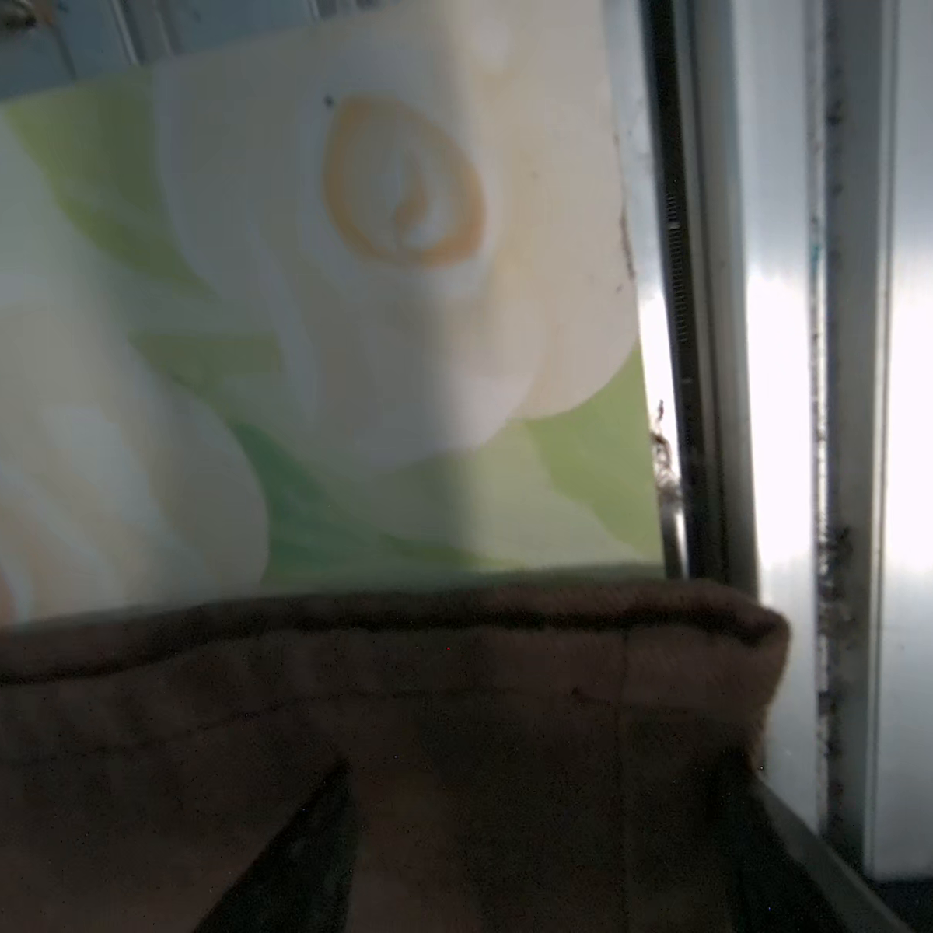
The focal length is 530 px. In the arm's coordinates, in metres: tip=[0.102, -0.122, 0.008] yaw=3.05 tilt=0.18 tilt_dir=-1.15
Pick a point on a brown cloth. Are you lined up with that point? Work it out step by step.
Brown cloth: pixel (46, 779)
Going straight down, the gripper lands at: (527, 789)
Error right in the picture: about -0.084 m
Error up in the picture: about 0.003 m
Picture right, in the arm's axes = (cos(yaw), sin(yaw)) = (cos(3.05), sin(3.05)) = (-0.996, 0.091)
Picture up, in the arm's axes = (-sin(yaw), cos(yaw)) = (-0.091, -0.996)
Move = error right * picture right + error up * picture up = -0.084 * (-0.996, 0.091) + 0.003 * (-0.091, -0.996) = (0.083, -0.011) m
New position = tip + move = (0.102, -0.122) + (0.083, -0.011) = (0.185, -0.133) m
Length of the move = sqrt(0.083^2 + (-0.011)^2) = 0.084 m
Lined up (within 0.02 m)? 0.084 >= 0.02, so no
